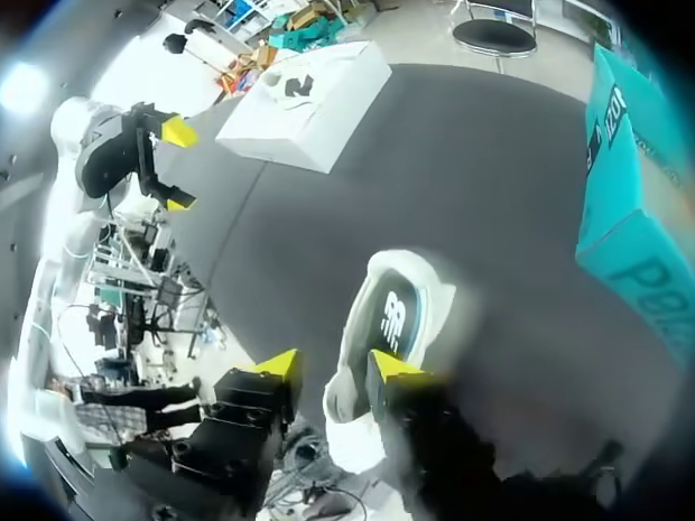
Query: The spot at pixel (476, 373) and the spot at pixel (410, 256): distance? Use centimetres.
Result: 17.0 centimetres
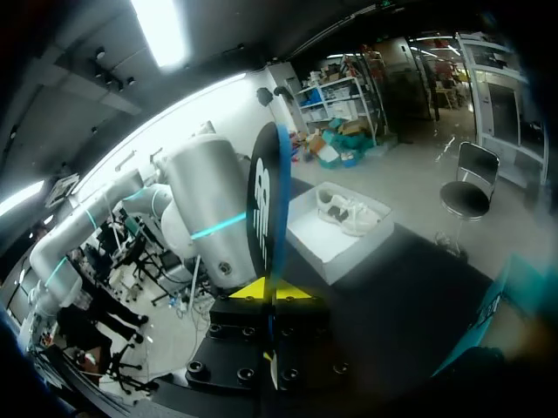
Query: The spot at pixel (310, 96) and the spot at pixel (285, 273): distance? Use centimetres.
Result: 445.9 centimetres
